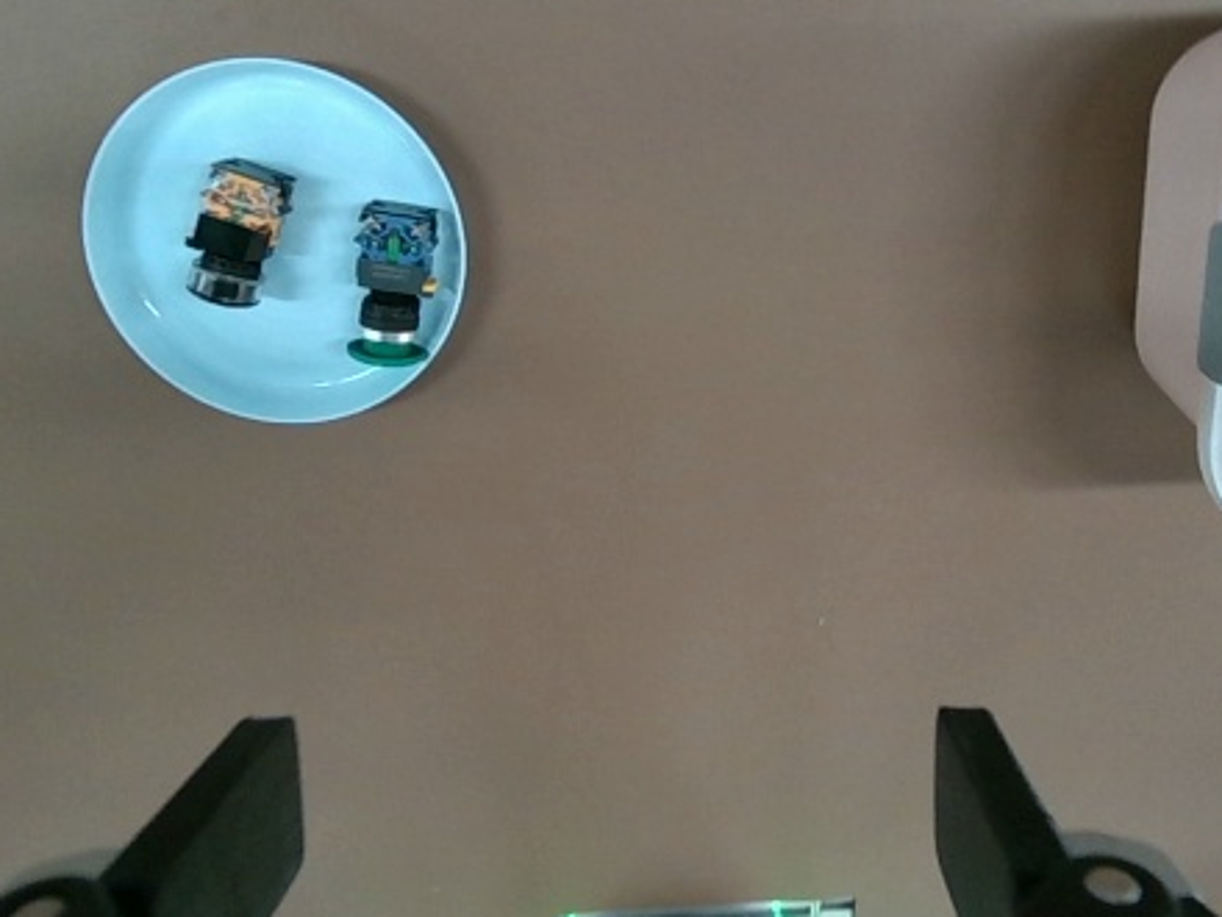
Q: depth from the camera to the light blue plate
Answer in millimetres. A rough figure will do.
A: 556 millimeters
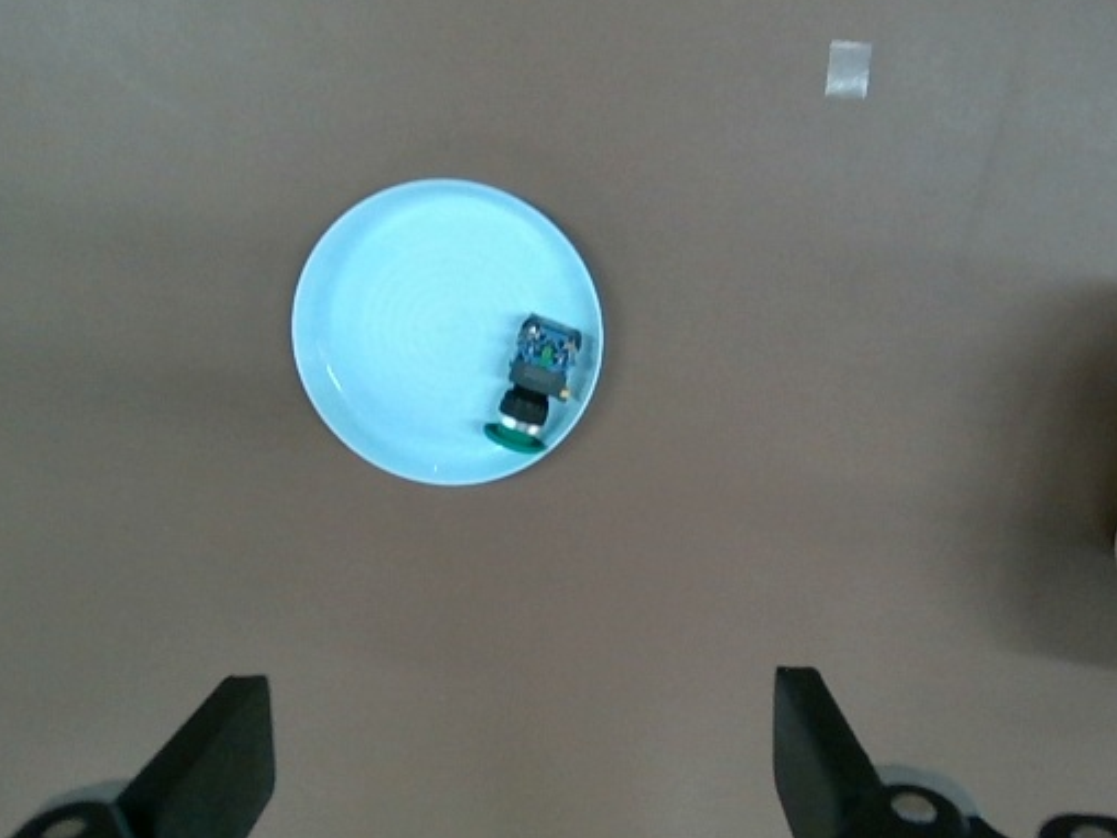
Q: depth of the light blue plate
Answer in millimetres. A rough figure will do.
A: 507 millimeters
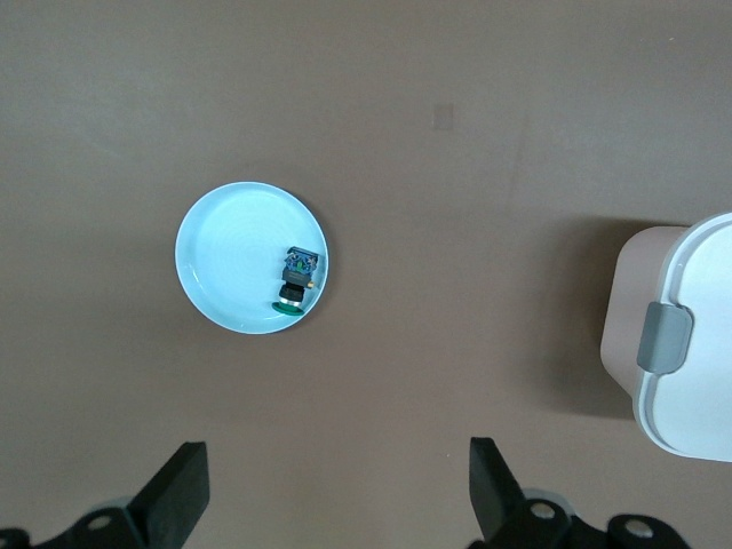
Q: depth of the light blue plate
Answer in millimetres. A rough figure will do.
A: 534 millimeters
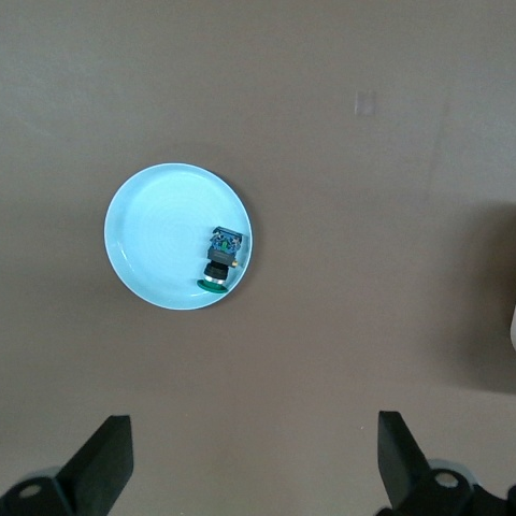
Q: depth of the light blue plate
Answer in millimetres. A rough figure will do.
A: 520 millimeters
